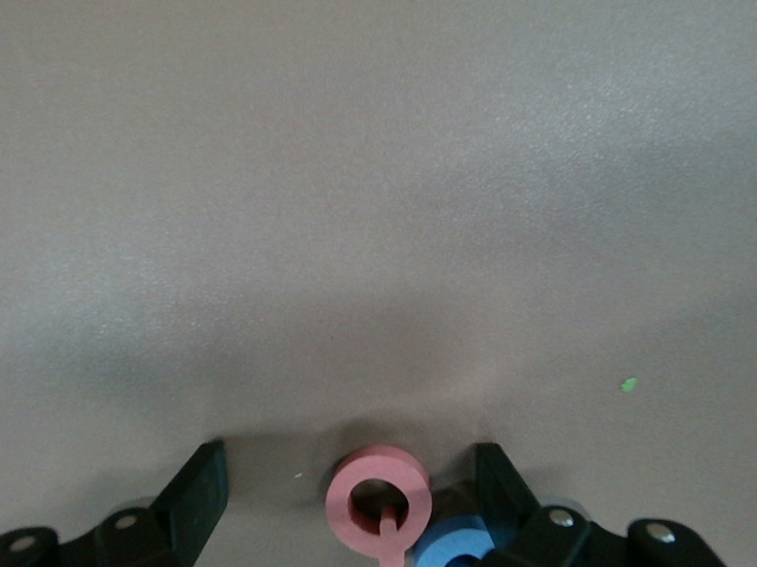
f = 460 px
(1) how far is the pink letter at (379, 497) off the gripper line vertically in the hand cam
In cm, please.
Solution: down by 0.7
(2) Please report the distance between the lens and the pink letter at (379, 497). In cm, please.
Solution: 14.7
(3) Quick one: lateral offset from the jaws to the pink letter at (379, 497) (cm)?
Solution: right by 1.0
